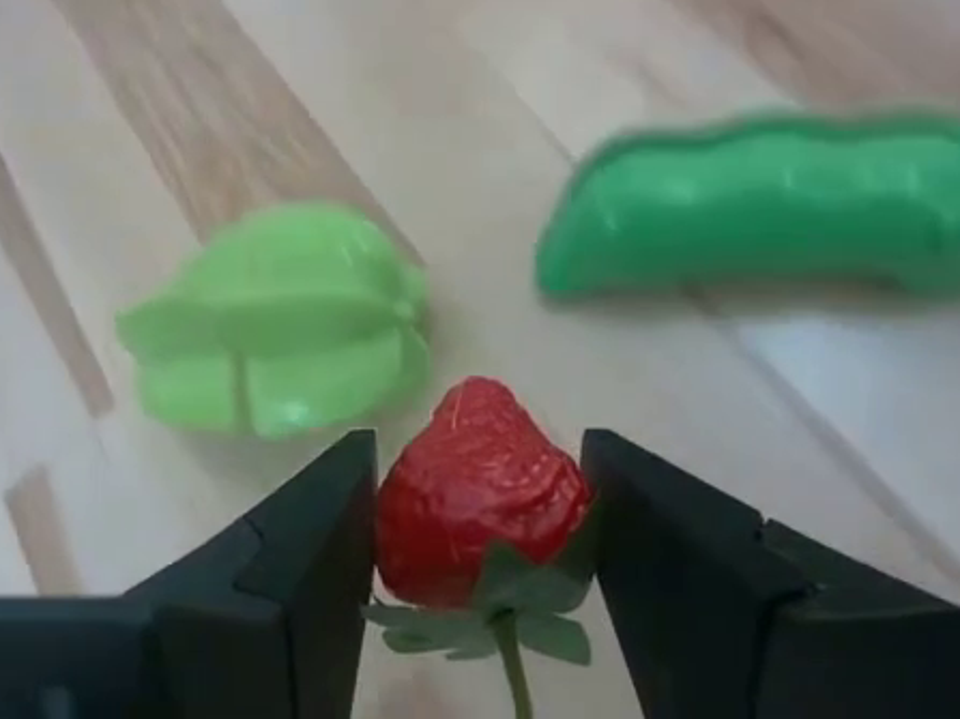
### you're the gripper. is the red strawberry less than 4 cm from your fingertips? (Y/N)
Y

